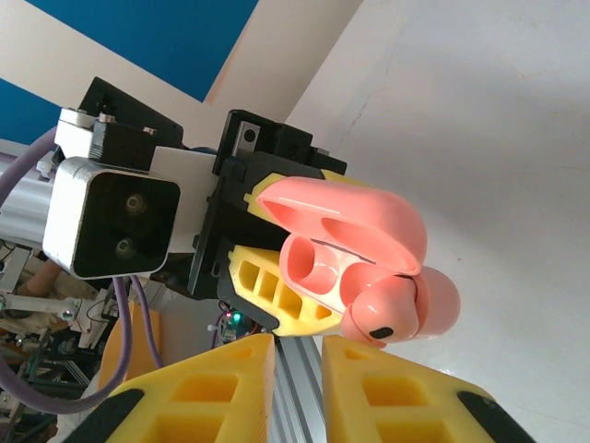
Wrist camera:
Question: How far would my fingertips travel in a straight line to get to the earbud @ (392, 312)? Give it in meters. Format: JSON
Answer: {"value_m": 0.026}

